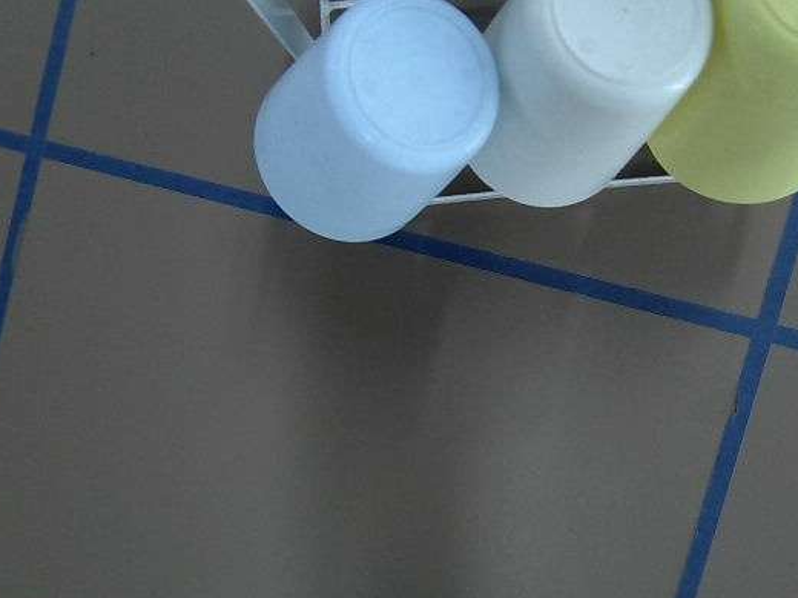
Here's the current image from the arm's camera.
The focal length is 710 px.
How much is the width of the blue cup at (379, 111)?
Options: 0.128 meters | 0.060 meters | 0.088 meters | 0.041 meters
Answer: 0.060 meters
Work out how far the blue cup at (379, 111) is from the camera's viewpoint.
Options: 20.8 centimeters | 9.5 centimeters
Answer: 20.8 centimeters
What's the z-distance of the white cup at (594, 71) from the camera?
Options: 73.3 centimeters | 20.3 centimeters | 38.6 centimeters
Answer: 20.3 centimeters
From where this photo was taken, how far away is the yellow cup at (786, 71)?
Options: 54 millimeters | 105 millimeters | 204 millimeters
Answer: 204 millimeters
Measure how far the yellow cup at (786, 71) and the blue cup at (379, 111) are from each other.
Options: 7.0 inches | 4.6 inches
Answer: 4.6 inches
